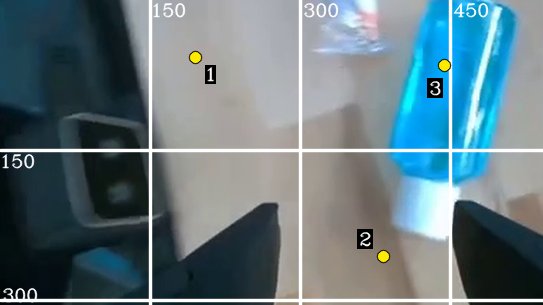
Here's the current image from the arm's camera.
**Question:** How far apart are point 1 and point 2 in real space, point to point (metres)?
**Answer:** approx. 0.12 meters

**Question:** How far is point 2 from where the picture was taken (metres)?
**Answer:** approx. 0.18 meters

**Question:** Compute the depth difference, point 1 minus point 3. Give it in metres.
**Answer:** approx. 0.05 meters

